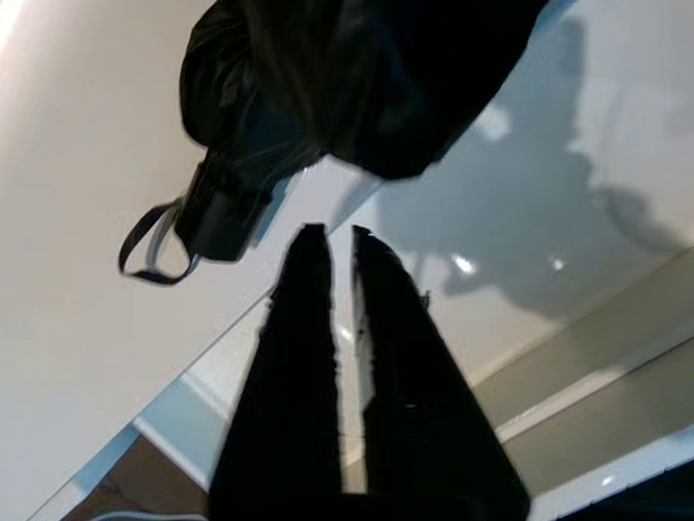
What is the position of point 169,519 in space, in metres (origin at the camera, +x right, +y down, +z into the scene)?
(-0.352, 0.514, 0.992)

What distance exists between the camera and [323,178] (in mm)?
259

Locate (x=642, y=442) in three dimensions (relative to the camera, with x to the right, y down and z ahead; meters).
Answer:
(0.151, 0.094, 0.283)

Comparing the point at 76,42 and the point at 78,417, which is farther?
the point at 78,417

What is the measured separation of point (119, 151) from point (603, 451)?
1.013ft

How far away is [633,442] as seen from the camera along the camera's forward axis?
0.287m

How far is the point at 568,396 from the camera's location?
1.102ft

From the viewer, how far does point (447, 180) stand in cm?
36.3

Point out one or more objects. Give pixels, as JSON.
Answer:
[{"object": "umbrella", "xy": [353, 58]}]

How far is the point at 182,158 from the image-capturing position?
268mm

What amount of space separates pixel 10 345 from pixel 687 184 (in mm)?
458

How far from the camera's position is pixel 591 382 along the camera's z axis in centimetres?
33.0

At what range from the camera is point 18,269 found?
1.049 ft

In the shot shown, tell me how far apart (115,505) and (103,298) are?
0.895 meters

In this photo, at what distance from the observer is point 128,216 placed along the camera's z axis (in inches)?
11.32

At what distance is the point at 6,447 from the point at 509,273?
41.1 centimetres
